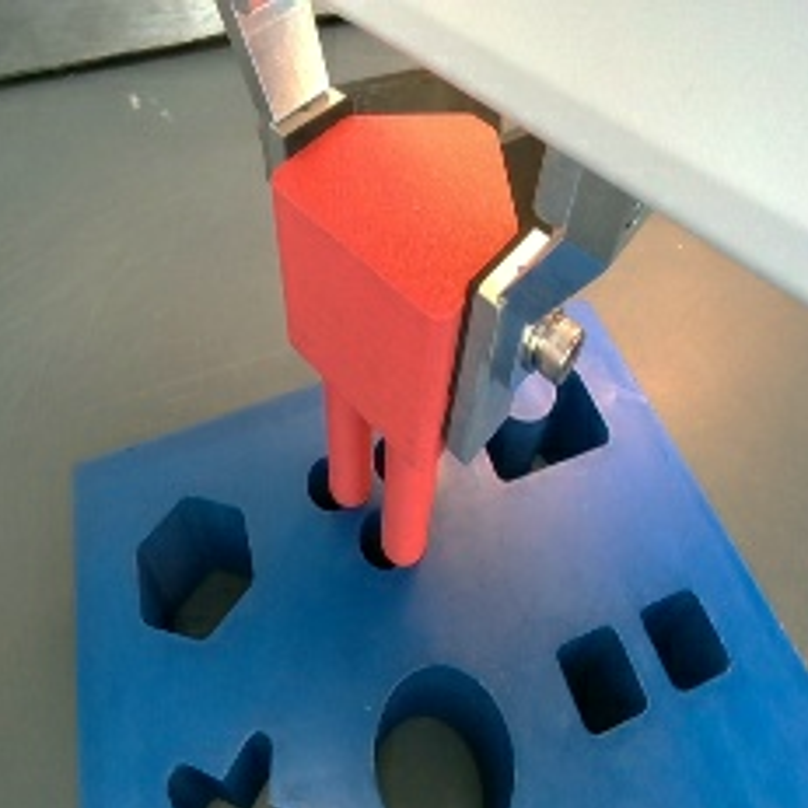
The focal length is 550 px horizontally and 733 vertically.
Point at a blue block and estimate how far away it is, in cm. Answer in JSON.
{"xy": [634, 715], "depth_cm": 18.0}
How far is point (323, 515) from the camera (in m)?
0.202
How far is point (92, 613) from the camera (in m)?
0.185
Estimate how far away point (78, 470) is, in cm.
20.9
